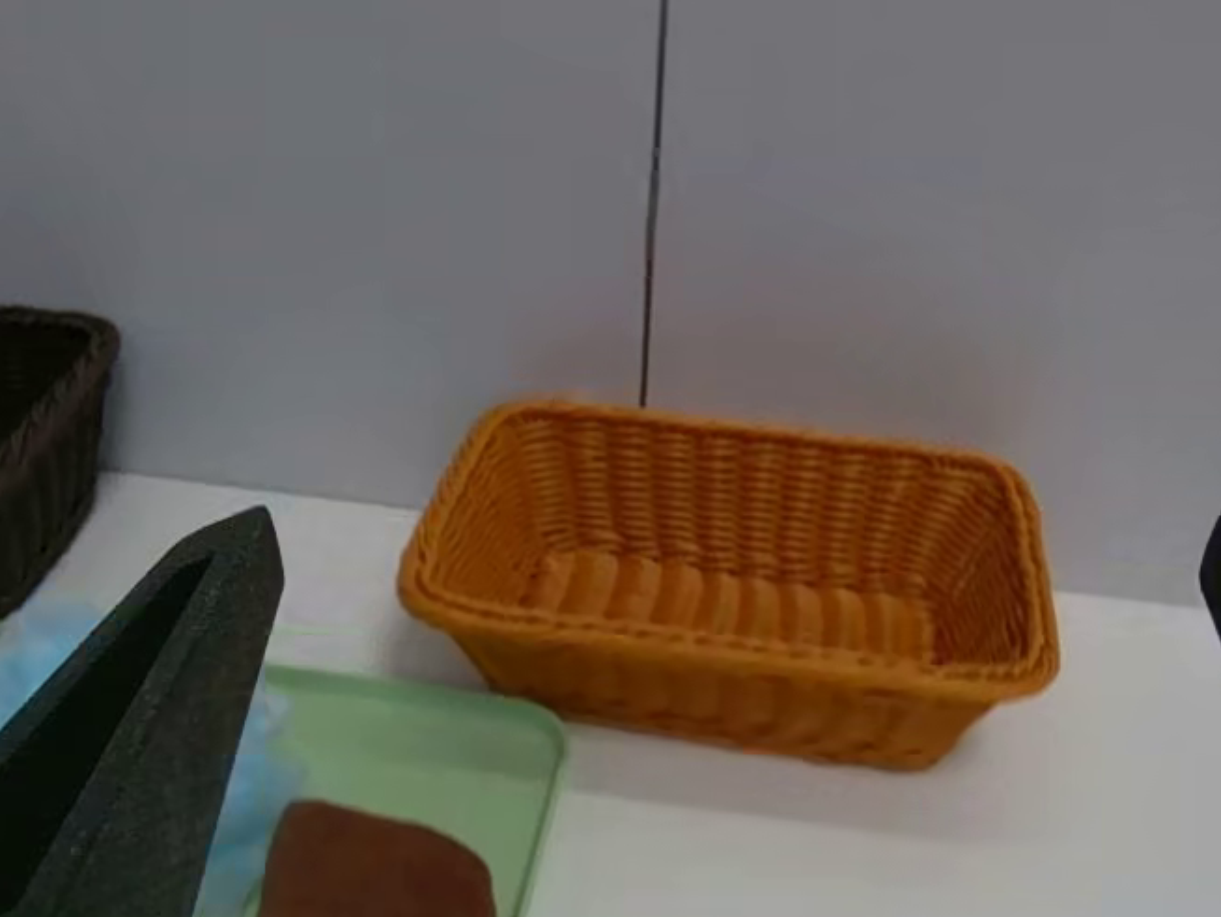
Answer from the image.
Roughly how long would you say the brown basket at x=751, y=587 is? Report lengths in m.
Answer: 0.289 meters
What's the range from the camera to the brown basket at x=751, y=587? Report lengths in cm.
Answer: 67.7 centimeters
